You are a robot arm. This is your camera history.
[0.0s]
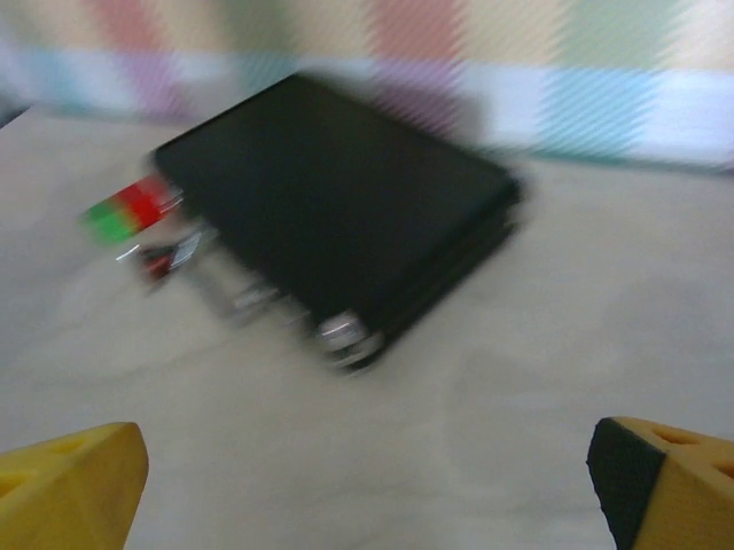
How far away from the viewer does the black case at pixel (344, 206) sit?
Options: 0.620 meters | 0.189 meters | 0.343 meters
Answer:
0.343 meters
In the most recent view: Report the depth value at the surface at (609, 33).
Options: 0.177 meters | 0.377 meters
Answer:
0.377 meters
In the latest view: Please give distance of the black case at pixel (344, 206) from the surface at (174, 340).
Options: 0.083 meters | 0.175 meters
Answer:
0.175 meters
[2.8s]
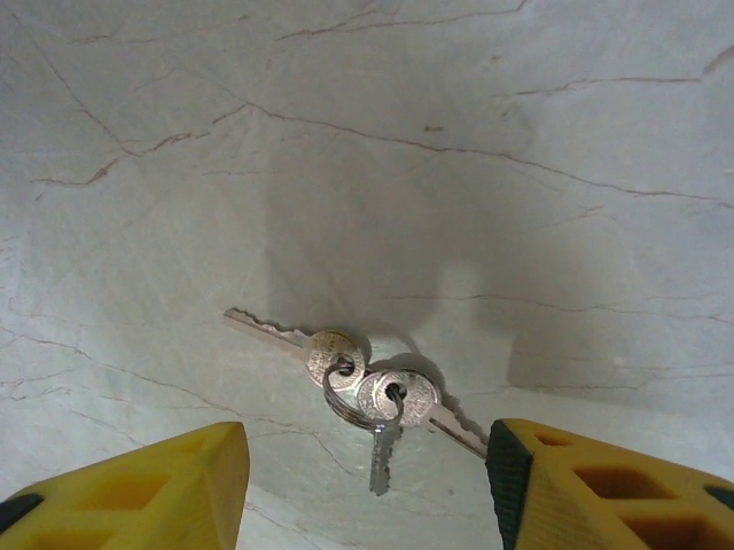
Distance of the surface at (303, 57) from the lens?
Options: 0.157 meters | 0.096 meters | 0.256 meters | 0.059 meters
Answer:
0.096 meters
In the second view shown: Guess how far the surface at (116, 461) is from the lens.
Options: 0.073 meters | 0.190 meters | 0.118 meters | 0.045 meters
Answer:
0.073 meters
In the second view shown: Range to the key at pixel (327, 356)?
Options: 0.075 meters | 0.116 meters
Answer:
0.116 meters
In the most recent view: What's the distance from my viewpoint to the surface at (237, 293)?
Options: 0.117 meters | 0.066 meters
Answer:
0.117 meters
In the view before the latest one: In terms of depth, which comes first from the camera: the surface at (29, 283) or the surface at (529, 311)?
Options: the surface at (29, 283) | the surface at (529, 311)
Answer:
the surface at (529, 311)
